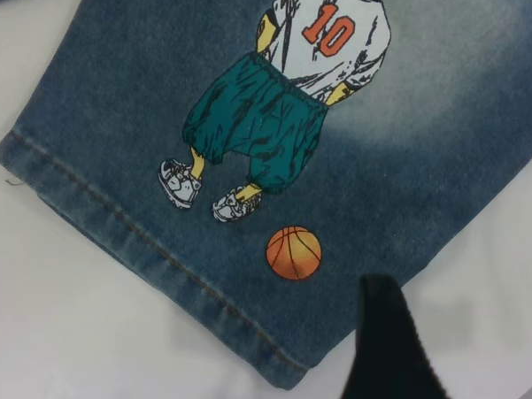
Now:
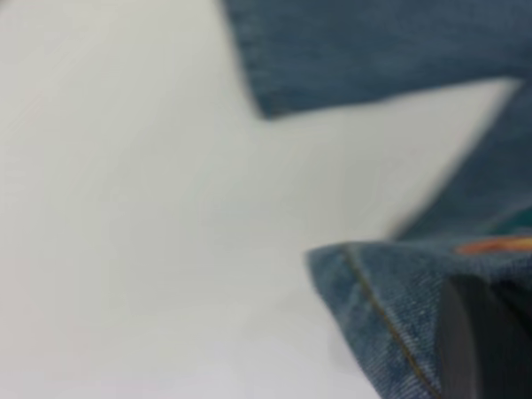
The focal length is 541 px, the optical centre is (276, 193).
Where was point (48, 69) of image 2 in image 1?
out of view
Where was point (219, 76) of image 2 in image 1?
out of view
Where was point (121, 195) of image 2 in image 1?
out of view
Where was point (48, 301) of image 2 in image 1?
out of view
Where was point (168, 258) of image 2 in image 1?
out of view
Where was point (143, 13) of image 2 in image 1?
out of view
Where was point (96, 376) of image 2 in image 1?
out of view
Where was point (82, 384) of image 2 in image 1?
out of view
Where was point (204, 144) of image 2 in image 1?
out of view
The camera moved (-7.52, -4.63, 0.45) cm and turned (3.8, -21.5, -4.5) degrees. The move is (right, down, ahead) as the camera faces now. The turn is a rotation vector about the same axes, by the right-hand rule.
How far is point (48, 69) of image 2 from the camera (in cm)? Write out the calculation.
In image 1: out of view, so can't triangulate
Estimated depth ≈ 37.4 cm
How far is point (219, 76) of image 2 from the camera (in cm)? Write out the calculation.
In image 1: out of view, so can't triangulate
Estimated depth ≈ 33.5 cm
